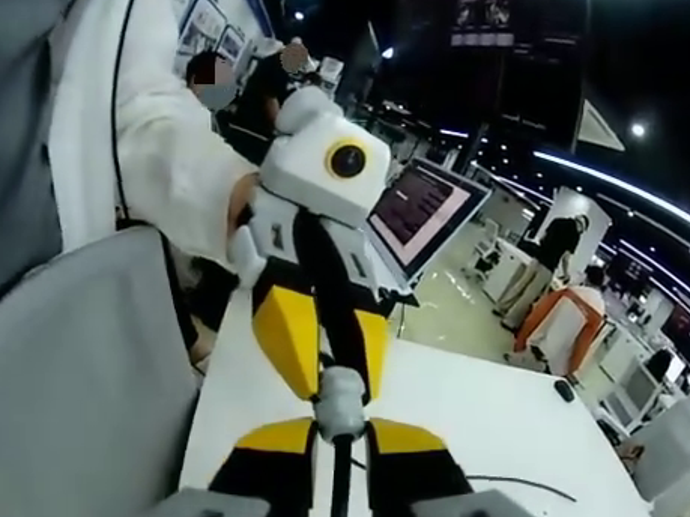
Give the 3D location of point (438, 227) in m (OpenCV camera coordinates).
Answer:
(0.180, -0.061, 0.593)

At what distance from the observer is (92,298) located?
0.198m

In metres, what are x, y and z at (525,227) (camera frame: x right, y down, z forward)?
(3.263, -0.604, 5.072)

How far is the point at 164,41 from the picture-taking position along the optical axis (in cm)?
21.5

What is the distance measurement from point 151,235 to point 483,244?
4752mm

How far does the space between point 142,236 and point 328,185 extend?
0.652 feet

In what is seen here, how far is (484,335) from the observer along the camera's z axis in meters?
2.909

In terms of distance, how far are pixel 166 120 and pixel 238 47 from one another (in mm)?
4055

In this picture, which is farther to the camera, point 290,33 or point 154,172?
point 290,33

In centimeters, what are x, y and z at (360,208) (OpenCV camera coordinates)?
(1.0, -3.4, 21.3)

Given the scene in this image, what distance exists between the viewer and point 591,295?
207.7 centimetres

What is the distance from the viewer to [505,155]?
16.649 feet

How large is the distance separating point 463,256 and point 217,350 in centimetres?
486.9

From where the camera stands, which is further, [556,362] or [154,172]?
[556,362]

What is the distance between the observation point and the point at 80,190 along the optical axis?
180mm

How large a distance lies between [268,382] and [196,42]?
9.888 feet

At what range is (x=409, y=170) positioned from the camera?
79.6 centimetres

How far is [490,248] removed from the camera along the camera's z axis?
424.9cm

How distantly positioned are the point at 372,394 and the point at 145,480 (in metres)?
0.304

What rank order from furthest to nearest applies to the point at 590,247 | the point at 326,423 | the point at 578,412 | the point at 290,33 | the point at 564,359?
the point at 590,247, the point at 290,33, the point at 564,359, the point at 578,412, the point at 326,423

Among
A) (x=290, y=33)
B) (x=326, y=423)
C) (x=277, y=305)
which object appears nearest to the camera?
(x=326, y=423)

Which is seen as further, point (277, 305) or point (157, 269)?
point (157, 269)

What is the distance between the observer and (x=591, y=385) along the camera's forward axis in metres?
2.915
